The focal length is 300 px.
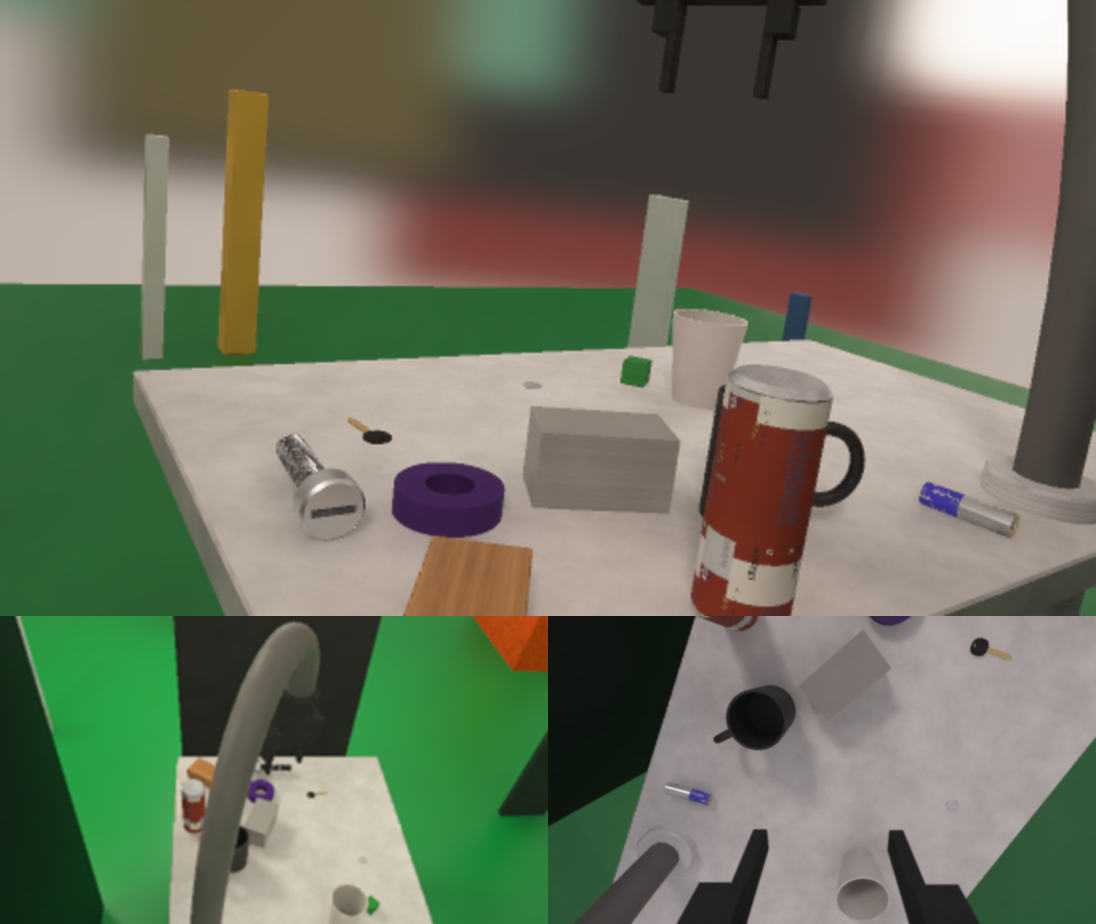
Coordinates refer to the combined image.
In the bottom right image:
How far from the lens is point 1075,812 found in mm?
1282

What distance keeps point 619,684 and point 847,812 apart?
0.73 meters

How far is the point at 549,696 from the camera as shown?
620 mm

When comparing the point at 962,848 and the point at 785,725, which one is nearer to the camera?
the point at 785,725

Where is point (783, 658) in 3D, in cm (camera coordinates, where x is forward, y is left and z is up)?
(40.0, 5.1, 14.5)

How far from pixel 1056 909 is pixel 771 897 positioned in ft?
5.15

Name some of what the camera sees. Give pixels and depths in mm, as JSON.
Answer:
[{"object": "battery", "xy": [687, 793], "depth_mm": 448}, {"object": "key", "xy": [984, 649], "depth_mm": 384}, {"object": "block", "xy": [845, 675], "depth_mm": 353}, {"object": "mug", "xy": [759, 717], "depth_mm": 421}]

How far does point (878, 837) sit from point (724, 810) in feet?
0.80

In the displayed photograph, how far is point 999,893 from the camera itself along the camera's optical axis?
1.42m

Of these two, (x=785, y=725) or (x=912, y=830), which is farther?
(x=912, y=830)

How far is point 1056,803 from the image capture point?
1.27 metres

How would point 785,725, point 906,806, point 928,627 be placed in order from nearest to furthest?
point 785,725 < point 928,627 < point 906,806

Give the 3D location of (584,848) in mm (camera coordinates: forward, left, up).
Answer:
(1428, 1114, -367)

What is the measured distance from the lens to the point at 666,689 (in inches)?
42.07

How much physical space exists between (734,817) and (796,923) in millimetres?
227

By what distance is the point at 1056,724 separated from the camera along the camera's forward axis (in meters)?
0.41

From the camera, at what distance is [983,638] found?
381mm

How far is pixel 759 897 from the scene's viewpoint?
524 mm
